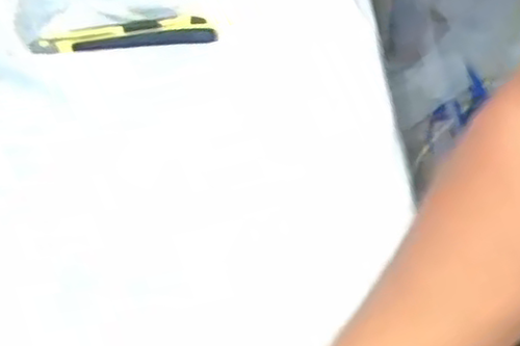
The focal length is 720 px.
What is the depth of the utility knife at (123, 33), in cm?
67.1
